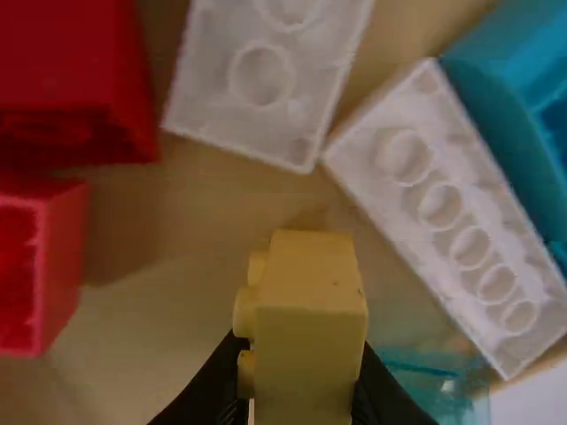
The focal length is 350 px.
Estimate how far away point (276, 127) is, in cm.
7.4
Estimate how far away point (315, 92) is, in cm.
7.4
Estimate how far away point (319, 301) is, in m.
0.06
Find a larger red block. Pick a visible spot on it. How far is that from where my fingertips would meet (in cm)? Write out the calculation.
Where the fingertips would meet: at (292, 341), depth: about 9.5 cm
Larger red block: at (42, 210), depth: about 6.2 cm
Forward = object depth - fingertip depth = 6.2 - 9.5 = -3.3 cm
Right of the fingertips: about -4.6 cm
Down from the fingertips: about -3.5 cm
Total distance = sqrt(forward^2 + right^2 + down^2) = sqrt((-3.3)^2 + (-4.6)^2 + (-3.5)^2) = 6.7 cm
